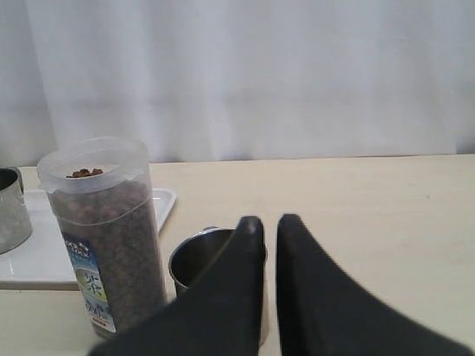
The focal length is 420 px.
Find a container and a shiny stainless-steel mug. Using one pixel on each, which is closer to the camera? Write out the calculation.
Container: at (104, 212), depth ≈ 32.4 cm
Shiny stainless-steel mug: at (6, 226), depth ≈ 51.5 cm
Depths: 32.4 < 51.5
Closer to the camera: container
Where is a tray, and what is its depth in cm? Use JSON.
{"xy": [38, 264], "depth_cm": 49.6}
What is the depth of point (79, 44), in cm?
66.8
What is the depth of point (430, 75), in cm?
65.0
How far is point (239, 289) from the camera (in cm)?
7.8
